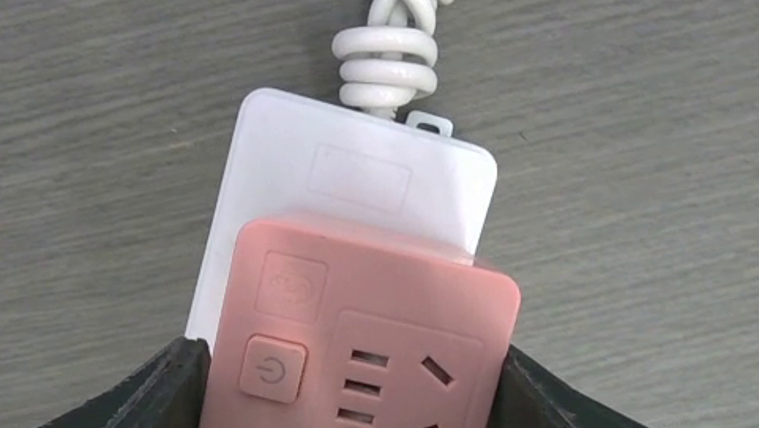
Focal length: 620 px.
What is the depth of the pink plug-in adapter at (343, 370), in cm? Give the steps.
Physical span ~ 5.6 cm
Edges: (216, 342), (491, 403)
Span in pixels = sqrt((491 - 216)**2 + (403 - 342)**2) = 282 px
Distance = focal length * physical span / span in pixels = 620 * 5.6 / 282 = 12.3 cm
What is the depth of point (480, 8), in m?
0.20
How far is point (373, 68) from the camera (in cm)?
17.6
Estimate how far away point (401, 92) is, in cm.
18.3
